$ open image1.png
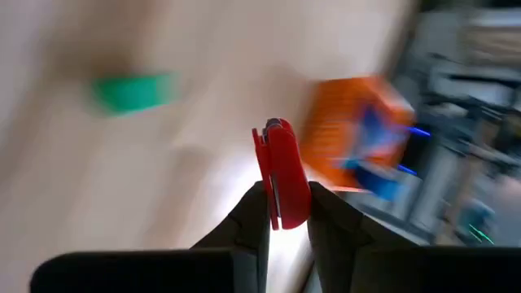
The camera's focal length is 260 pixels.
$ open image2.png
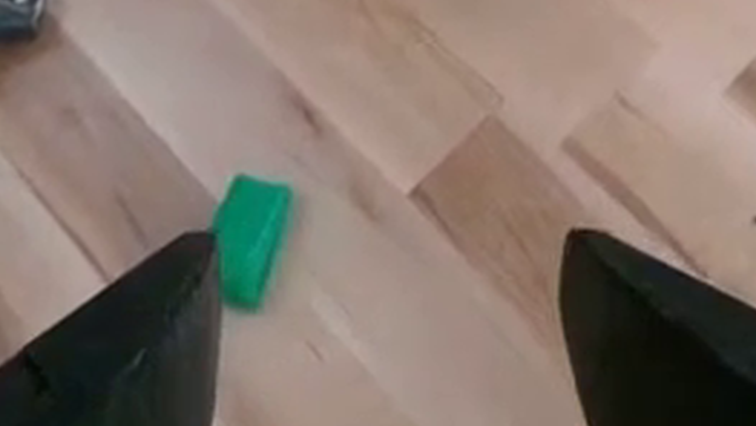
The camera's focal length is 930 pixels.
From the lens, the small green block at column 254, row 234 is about 27.6cm away.
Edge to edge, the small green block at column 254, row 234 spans 2.2cm.
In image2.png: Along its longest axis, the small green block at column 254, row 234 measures 3.9cm.
